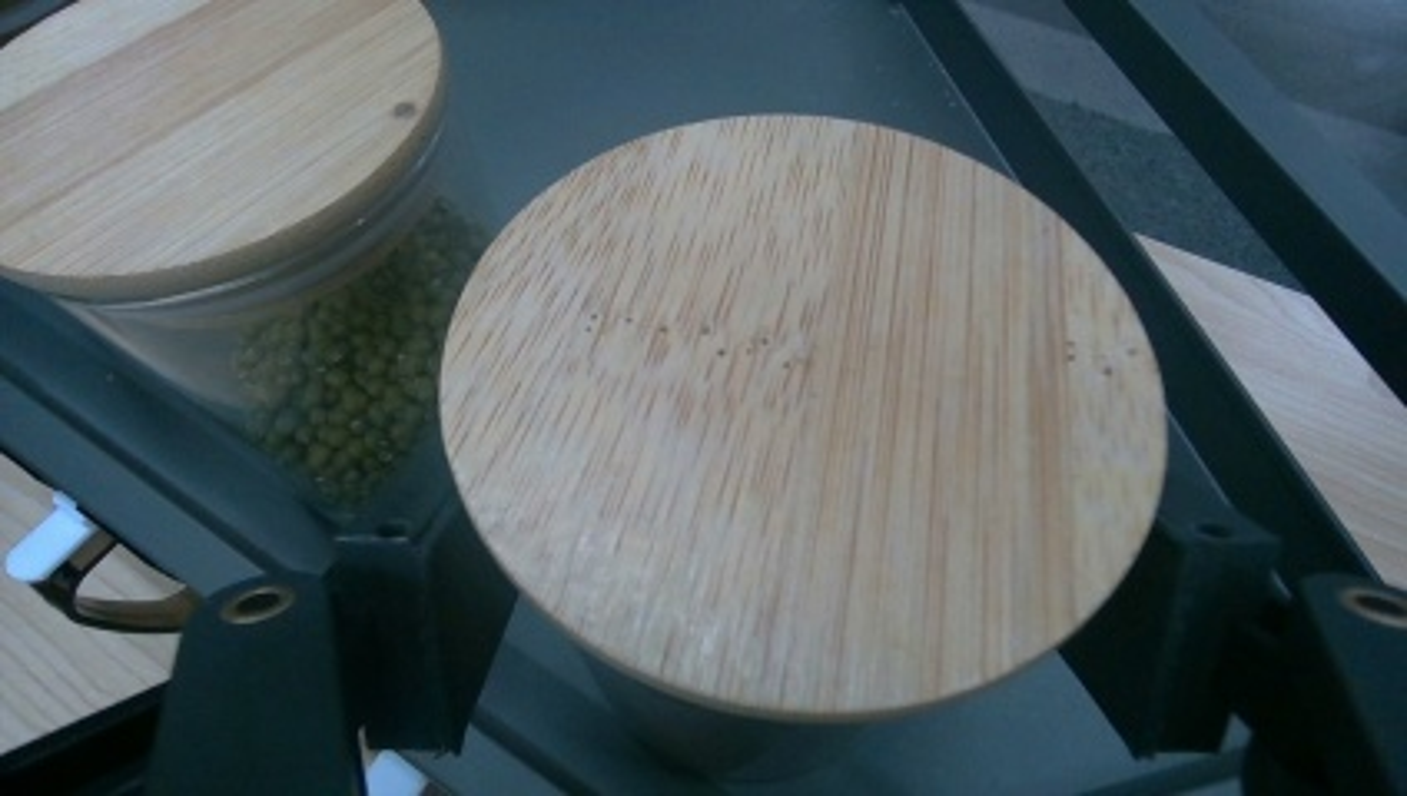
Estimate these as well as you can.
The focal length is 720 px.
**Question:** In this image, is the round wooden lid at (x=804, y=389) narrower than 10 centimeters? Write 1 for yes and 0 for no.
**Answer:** 1

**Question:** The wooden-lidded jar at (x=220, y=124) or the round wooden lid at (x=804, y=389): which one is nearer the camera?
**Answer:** I'd say the round wooden lid.

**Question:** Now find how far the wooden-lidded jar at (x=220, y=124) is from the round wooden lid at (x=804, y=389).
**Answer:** Looks like 8.6 centimeters.

